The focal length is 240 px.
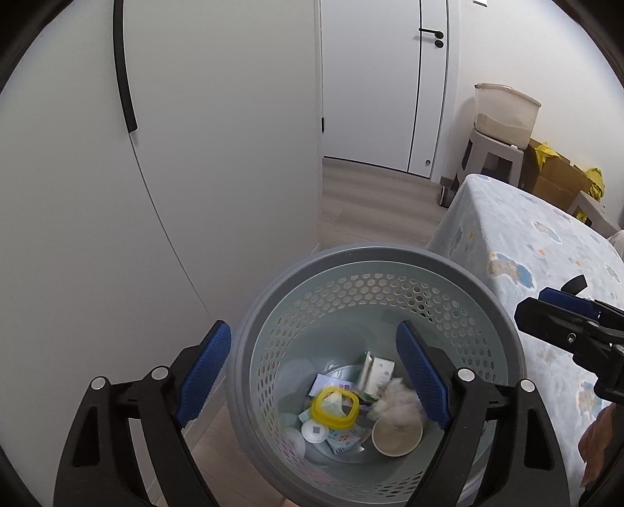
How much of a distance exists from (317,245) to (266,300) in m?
0.685

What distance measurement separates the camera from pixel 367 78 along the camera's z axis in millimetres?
1106

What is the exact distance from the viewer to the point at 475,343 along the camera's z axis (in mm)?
211

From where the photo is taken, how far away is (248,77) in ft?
0.996

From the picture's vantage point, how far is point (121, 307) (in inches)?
9.65

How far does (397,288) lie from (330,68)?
1.545 m

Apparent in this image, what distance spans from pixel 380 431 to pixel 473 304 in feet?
0.688

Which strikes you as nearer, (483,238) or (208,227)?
(483,238)

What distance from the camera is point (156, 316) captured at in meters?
0.310

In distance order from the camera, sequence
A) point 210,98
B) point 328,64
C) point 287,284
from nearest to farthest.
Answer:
point 287,284 < point 210,98 < point 328,64

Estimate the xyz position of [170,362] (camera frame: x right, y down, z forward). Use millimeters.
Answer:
(-258, 173, 354)

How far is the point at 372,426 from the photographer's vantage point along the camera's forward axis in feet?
1.012

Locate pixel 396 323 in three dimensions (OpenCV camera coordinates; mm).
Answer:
(116, 79, 315)

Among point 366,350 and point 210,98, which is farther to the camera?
point 366,350

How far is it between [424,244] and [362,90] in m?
1.032

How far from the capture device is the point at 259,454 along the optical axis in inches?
4.64

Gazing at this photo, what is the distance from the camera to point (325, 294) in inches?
10.82

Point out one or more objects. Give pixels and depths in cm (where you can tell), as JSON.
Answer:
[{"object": "crumpled paper", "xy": [398, 400], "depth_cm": 29.5}, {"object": "grey perforated bin", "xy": [460, 273], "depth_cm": 22.0}, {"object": "light blue patterned blanket", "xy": [546, 250]}, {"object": "yellow square lid", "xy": [334, 404], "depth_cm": 31.9}, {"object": "white door", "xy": [382, 78], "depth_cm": 106.6}, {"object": "tub", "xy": [503, 117]}]
